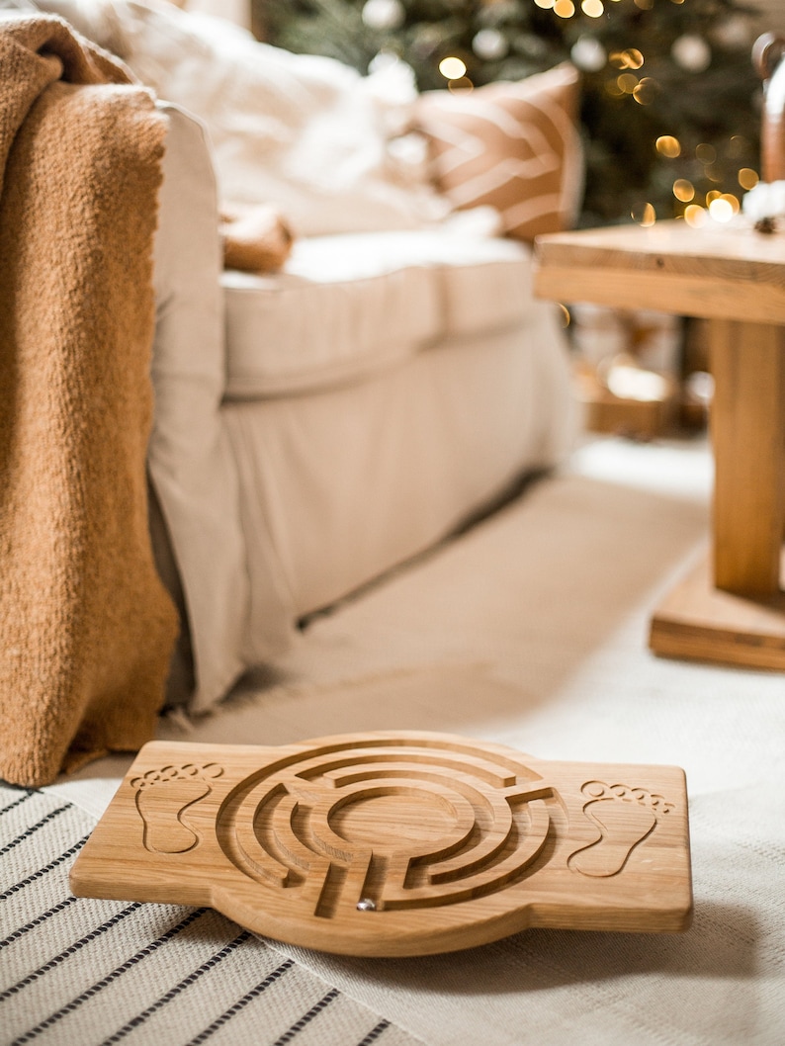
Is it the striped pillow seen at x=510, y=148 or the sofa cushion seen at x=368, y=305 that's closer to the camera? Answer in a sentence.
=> Looking at the striped pillow seen at x=510, y=148 and the sofa cushion seen at x=368, y=305, the camera sits closer to the sofa cushion.
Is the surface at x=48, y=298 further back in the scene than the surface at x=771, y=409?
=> no
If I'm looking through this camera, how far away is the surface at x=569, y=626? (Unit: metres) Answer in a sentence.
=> The distance from the camera to the surface at x=569, y=626 is 3.24m.
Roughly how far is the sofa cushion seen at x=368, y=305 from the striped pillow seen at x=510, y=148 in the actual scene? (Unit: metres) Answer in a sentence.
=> distance from the sofa cushion seen at x=368, y=305 to the striped pillow seen at x=510, y=148 is roughly 1.26m
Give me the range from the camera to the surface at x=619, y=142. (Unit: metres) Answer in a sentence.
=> Relative to the camera, the surface at x=619, y=142 sits at a depth of 5.57m.
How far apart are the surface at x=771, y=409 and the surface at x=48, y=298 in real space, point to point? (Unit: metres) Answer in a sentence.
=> The actual distance between the surface at x=771, y=409 and the surface at x=48, y=298 is close to 1.38m.
